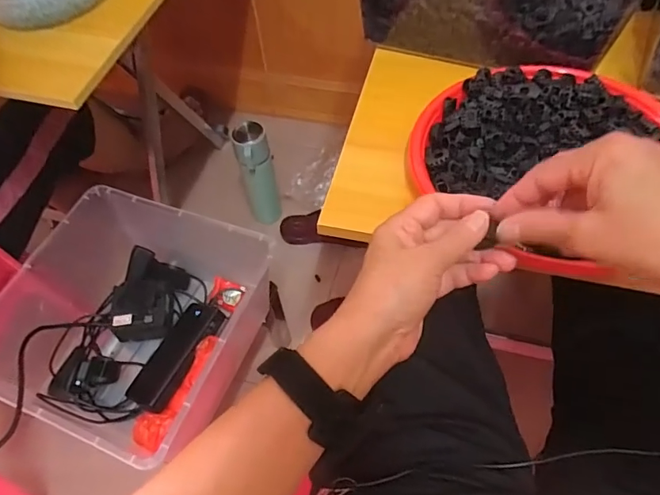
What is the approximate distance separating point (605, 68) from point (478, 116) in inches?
8.66

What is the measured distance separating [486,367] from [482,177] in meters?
0.176

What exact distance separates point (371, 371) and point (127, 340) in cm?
51.8

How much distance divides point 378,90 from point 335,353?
1.148ft

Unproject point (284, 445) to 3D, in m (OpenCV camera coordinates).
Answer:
(-0.026, 0.113, 0.267)

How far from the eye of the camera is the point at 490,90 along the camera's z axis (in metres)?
0.447

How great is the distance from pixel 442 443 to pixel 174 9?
1.070m

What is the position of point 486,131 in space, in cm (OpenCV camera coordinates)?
(14.0, -10.4, 43.9)

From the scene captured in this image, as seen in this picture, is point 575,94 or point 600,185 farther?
point 575,94

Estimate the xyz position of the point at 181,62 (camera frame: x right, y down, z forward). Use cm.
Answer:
(-36.1, -45.0, 116.3)

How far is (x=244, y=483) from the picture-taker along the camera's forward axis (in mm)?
261

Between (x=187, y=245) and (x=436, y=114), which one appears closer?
(x=436, y=114)

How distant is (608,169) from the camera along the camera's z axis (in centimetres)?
25.7

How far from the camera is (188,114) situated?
3.514ft

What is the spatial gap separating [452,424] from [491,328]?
49.5cm

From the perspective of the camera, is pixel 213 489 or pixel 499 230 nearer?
pixel 213 489

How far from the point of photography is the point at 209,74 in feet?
3.994

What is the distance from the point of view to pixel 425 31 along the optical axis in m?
0.529

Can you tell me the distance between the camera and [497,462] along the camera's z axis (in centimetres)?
38.5

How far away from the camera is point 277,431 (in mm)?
267

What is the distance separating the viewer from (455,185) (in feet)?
1.388

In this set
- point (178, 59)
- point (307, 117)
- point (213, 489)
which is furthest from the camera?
point (307, 117)

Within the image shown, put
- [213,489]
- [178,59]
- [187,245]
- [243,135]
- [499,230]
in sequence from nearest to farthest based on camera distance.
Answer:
1. [213,489]
2. [499,230]
3. [187,245]
4. [243,135]
5. [178,59]
